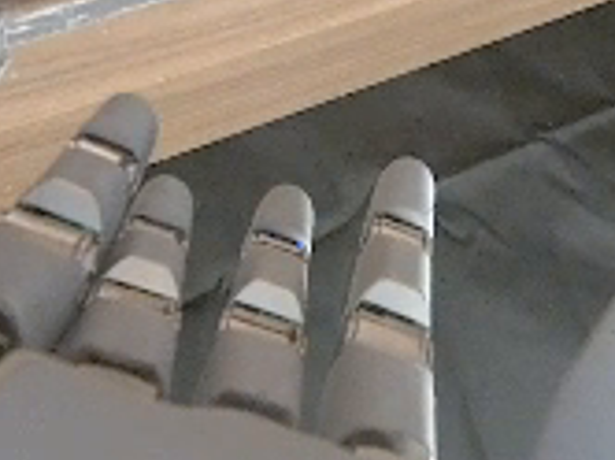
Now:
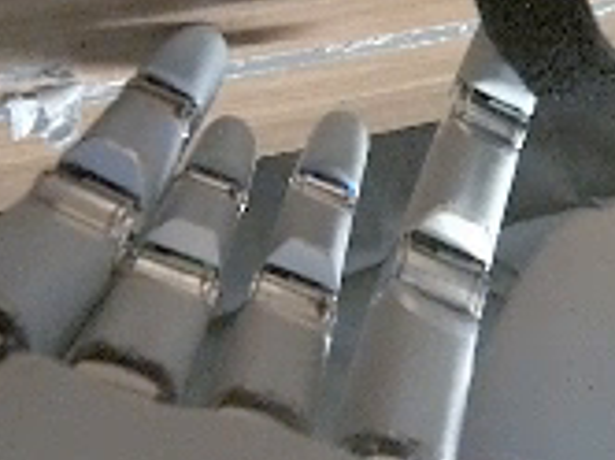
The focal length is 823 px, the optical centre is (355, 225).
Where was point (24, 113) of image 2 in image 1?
out of view
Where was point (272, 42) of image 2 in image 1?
out of view
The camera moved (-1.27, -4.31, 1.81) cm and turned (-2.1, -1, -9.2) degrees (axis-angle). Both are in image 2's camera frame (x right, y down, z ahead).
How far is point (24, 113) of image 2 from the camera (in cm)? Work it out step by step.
Same point in image 1: out of view, so can't triangulate
Depth ≈ 20.2 cm
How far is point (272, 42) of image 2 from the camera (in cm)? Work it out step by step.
Same point in image 1: out of view, so can't triangulate
Depth ≈ 21.1 cm
